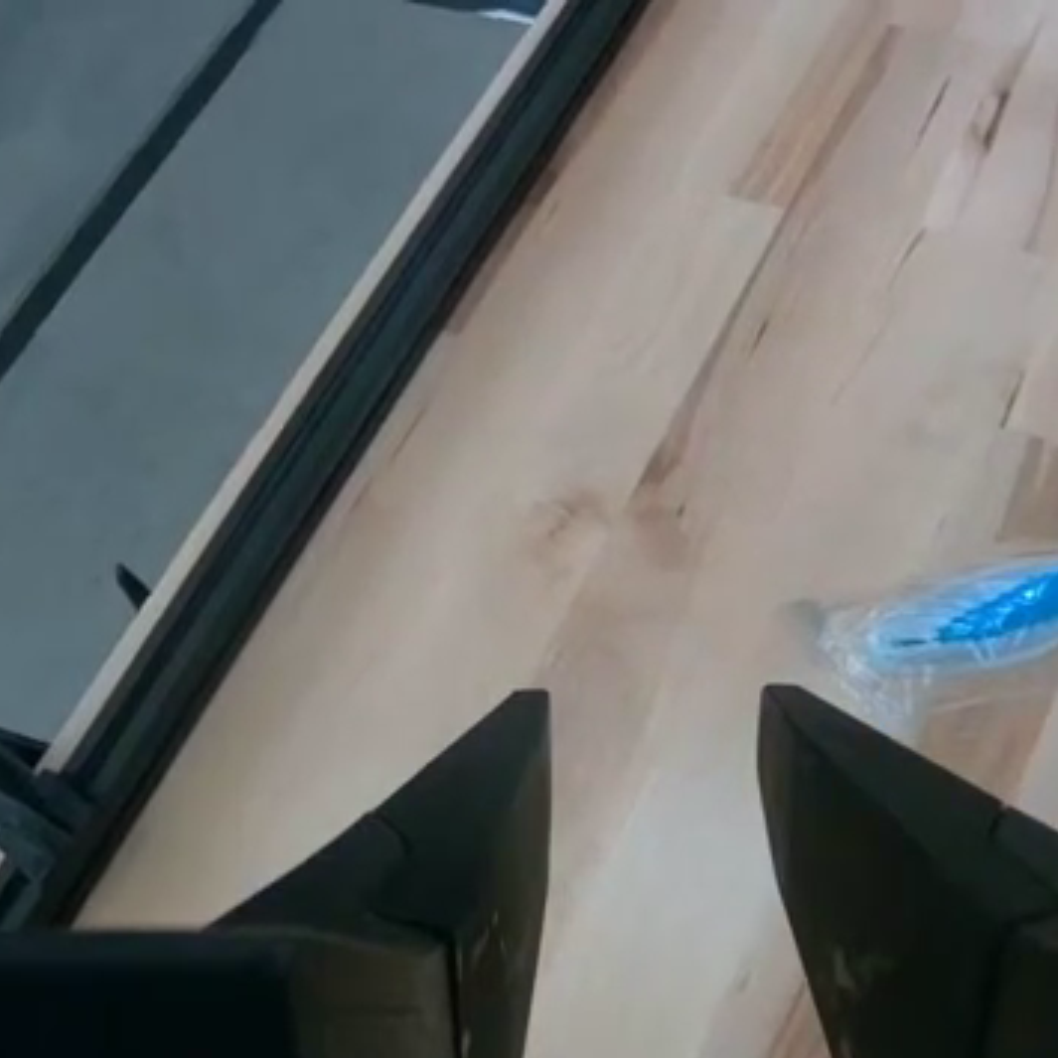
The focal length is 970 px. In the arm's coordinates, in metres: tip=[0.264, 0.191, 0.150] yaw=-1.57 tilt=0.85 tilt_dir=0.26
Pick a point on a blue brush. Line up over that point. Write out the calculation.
Blue brush: at (1002, 615)
Going straight down, the gripper lands at: (792, 889)
Error right in the picture ≈ 0.041 m
Error up in the picture ≈ 0.016 m
Picture right, in the arm's axes = (cos(yaw), sin(yaw)) = (cos(-1.57), sin(-1.57)) = (0.001, -1.000)
Picture up, in the arm's axes = (-sin(yaw), cos(yaw)) = (1.000, 0.001)
Move = error right × picture right + error up × picture up = 0.041 × (0.001, -1.000) + 0.016 × (1.000, 0.001) = (0.016, -0.041) m
Goal = tip + move = (0.264, 0.191) + (0.016, -0.041) = (0.280, 0.150) m
Distance to move = √(0.016² + (-0.041)²) = 0.044 m
Lined up before moving (within 0.02 m)? 0.044 ≥ 0.02, so no
